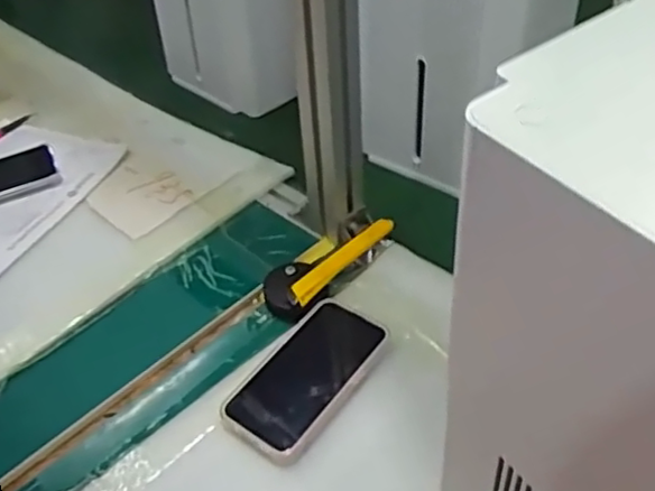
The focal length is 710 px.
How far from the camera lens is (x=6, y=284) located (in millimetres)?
699

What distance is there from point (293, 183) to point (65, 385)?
337 millimetres

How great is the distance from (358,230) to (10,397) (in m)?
0.351

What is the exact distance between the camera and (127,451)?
566 millimetres

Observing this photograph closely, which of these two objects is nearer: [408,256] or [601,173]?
[601,173]

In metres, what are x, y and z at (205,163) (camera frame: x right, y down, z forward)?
(-0.141, -0.096, 0.822)

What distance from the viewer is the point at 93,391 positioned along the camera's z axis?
60.7 cm

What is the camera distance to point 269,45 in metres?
0.900

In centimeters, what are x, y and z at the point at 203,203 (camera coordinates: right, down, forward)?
(-13.5, -4.6, 77.3)

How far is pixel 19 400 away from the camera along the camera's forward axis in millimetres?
607

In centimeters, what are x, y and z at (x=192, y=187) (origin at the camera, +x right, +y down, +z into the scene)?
(-15.0, -6.4, 78.8)

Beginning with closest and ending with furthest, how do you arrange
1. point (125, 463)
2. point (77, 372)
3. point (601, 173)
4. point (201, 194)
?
point (601, 173) < point (125, 463) < point (77, 372) < point (201, 194)

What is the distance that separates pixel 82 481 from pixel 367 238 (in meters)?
0.332

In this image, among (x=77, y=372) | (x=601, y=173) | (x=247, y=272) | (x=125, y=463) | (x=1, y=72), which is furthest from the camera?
(x=1, y=72)

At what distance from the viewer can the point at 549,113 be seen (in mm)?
248

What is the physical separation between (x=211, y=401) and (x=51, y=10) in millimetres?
985

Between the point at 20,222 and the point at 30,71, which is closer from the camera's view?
the point at 20,222

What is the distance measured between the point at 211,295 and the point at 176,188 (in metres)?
0.165

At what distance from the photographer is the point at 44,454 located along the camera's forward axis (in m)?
0.571

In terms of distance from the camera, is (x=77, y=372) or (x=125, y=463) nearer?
(x=125, y=463)

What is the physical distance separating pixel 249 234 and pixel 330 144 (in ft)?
0.453

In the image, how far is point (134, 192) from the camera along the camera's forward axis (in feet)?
2.603

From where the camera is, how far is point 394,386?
58.1cm
